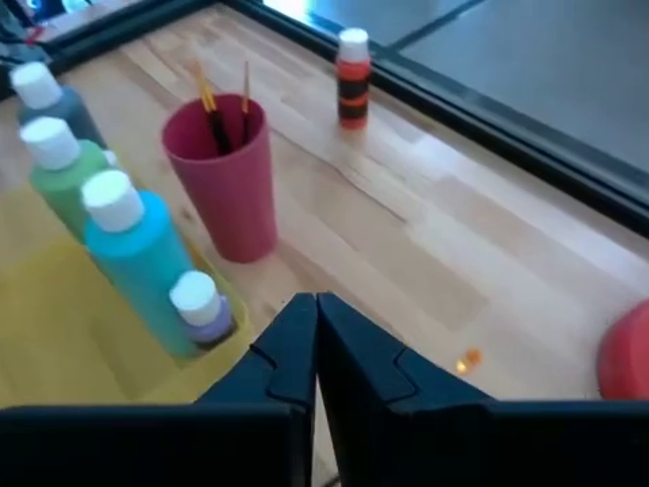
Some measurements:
distance from camera to point (602, 58) = 1996 mm
Euclidean distance point (52, 376) to point (123, 77) = 421 mm
point (537, 96) range from camera = 1862 mm
camera depth of point (6, 181) = 467 mm
